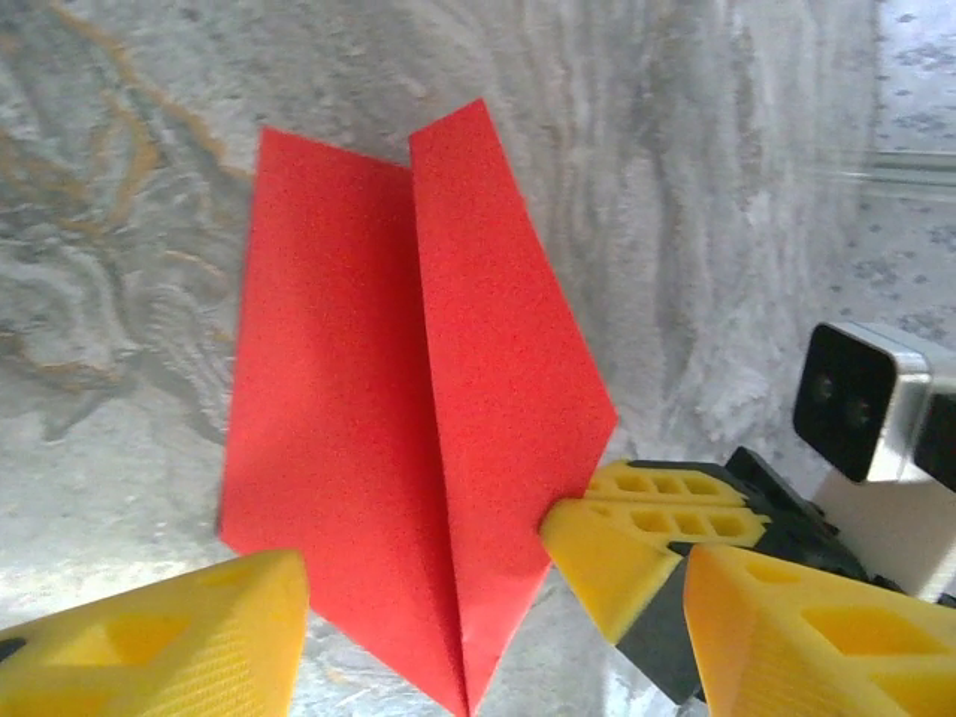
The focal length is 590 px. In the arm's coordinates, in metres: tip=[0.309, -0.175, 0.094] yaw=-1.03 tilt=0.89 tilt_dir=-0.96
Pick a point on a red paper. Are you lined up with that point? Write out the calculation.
Red paper: at (396, 454)
Where the gripper would land, going straight down: (233, 423)
Offset right in the image ≈ 0.040 m
Offset up in the image ≈ -0.023 m
Image right, in the arm's axes = (cos(yaw), sin(yaw)) = (cos(-1.03), sin(-1.03)) = (0.515, -0.857)
Image up, in the arm's axes = (-sin(yaw), cos(yaw)) = (0.857, 0.515)
Move = offset right × image right + offset up × image up = 0.040 × (0.515, -0.857) + (-0.023) × (0.857, 0.515) = (0.001, -0.046) m
New position = tip + move = (0.309, -0.175) + (0.001, -0.046) = (0.310, -0.221) m
Length of the move = √(0.001² + (-0.046)²) = 0.046 m
Lined up (within 0.02 m)? 0.046 ≥ 0.02, so no
